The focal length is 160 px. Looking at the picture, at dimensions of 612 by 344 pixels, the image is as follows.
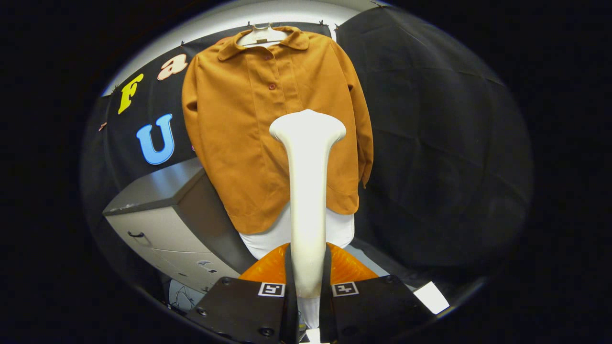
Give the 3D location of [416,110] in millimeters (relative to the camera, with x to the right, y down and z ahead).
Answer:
(439, -322, 475)

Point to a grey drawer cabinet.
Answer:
(163, 224)

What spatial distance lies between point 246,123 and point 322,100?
0.180m

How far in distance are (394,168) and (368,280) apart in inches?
29.46

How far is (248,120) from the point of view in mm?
297

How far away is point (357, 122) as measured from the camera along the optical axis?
37.3cm

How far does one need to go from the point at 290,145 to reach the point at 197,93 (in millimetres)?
330

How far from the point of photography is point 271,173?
0.343 m

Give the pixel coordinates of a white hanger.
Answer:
(262, 35)

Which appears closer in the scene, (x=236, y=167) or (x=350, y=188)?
(x=236, y=167)

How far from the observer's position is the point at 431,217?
1.746ft

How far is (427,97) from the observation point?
39.6 centimetres

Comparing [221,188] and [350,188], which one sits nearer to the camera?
[221,188]

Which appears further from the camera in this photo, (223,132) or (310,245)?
(223,132)

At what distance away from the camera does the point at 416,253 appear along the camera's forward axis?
0.623 meters

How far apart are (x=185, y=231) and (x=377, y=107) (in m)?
0.912

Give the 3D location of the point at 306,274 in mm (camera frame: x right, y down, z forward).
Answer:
(-2, 83, 98)

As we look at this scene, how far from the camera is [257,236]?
1.321ft

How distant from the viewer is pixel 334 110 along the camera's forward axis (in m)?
0.333

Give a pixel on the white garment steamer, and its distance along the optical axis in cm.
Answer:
(307, 190), 12.2 cm

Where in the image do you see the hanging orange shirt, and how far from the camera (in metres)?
(248, 143), 0.313 metres
